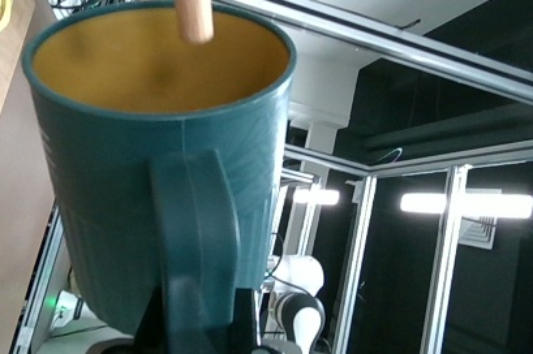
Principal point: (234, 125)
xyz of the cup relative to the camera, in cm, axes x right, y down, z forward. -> (-1.6, 0.1, 11.4)
